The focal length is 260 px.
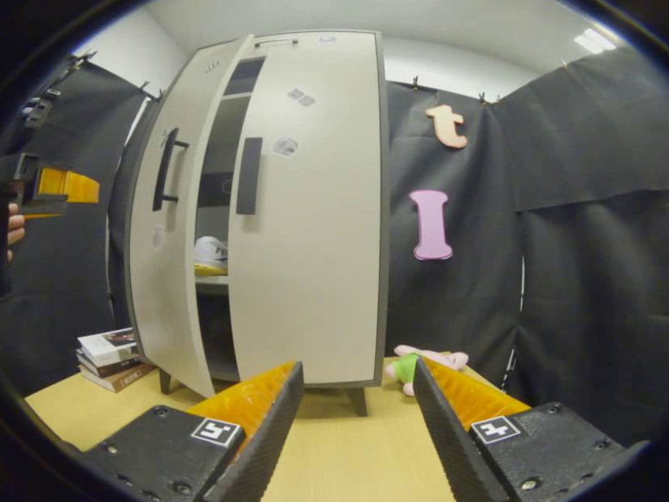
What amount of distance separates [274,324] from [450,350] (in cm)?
85.7

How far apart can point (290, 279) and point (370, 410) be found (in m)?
0.37

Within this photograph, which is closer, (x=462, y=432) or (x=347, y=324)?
(x=462, y=432)

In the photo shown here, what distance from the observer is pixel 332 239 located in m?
0.41

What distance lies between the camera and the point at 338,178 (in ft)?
1.34

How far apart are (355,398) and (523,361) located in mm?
887

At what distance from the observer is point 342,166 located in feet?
1.35

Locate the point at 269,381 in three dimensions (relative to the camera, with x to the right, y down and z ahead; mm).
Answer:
(-36, 78, 118)

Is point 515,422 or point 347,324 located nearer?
point 515,422

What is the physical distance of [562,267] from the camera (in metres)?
0.69

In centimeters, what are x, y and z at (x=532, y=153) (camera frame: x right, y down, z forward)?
(82.5, -48.8, 77.0)

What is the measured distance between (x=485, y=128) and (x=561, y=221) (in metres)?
0.63

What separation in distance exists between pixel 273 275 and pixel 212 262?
5.28 inches

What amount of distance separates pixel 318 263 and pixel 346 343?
0.526 ft

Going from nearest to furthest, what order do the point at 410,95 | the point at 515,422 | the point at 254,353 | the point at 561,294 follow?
the point at 515,422 < the point at 254,353 < the point at 561,294 < the point at 410,95

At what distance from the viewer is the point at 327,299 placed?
40.7 centimetres

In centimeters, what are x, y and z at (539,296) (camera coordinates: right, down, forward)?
(84.5, 20.3, 79.9)

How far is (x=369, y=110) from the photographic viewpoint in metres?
0.42

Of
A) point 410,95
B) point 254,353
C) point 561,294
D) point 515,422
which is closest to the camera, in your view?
point 515,422

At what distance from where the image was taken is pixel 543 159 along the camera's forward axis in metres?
0.72

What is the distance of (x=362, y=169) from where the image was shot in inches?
16.37

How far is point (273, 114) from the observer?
39.2 cm

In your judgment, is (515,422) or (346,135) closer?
(515,422)
